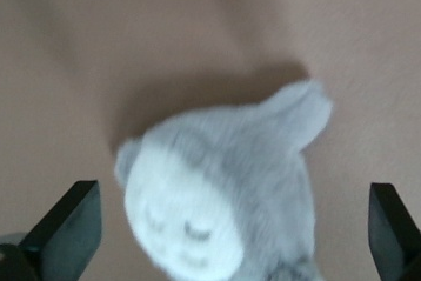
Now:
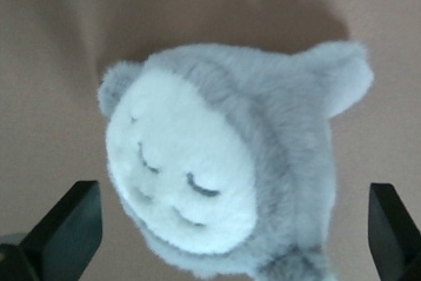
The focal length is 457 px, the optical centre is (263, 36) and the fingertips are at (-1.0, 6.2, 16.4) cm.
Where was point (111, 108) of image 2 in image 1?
[125, 180]
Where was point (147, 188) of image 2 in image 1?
[160, 242]
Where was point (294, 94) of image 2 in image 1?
[258, 140]
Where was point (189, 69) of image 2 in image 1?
[174, 140]
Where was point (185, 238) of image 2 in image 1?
[197, 276]
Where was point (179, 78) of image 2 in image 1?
[167, 149]
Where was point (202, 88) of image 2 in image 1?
[185, 154]
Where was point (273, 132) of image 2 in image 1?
[243, 176]
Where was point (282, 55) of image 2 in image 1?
[249, 106]
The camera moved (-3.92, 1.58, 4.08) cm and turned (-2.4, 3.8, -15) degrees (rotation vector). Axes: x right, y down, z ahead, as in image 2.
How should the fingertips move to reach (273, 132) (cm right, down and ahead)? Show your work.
In image 1: (243, 176)
Lens distortion: small
Corrected for the turn = (243, 176) rotated by (2.4, -3.8, 15) degrees = (180, 143)
Shift in x = 180 - 273 = -93 px
Pixels from centre = 180 - 263 = -83 px
Depth = (focal length * move right - pixels from centre * move ahead) / shift = (457 * (-3.92) - (-83) * 4.08) / (-93) = (-1791.44 - (-338.64)) / (-93) = -1452.8 / (-93) = 15.6 cm
Right of the camera = (x - centre x) * depth / focal length = (273 - 263) * 15.6 / 457 = 0.3 cm
Down from the camera = (y - centre y) * depth / focal length = (132 - 36) * 15.6 / 457 = 3.3 cm
From the fingertips = (right, down, depth) - fingertips = (0.3, 3.3, 15.6) - (-1.0, 6.2, 16.4) = (1.3, -2.9, -0.8) cm
Between the fingers? no
